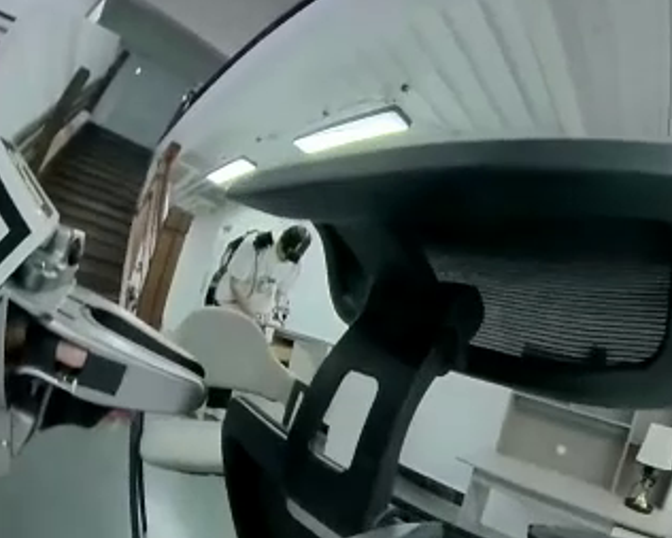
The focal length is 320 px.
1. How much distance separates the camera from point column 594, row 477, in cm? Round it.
Depth: 91 centimetres.
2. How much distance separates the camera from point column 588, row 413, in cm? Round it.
Depth: 105 centimetres.
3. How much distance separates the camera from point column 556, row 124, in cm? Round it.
Depth: 189 centimetres.
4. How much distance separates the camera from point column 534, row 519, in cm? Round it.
Depth: 100 centimetres.
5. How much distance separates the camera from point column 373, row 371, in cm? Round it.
Depth: 16 centimetres.
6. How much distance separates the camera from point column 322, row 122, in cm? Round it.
Depth: 319 centimetres.
